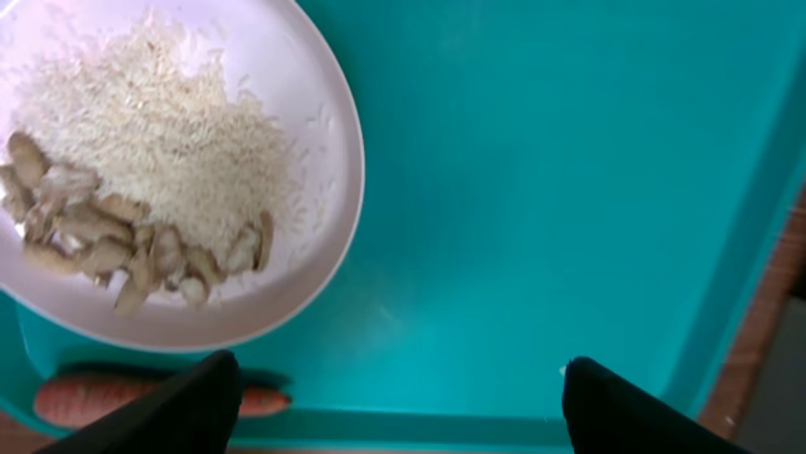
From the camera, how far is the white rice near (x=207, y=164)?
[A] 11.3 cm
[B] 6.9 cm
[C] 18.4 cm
C

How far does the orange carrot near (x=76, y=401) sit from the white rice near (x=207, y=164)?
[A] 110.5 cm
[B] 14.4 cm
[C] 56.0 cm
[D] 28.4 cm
B

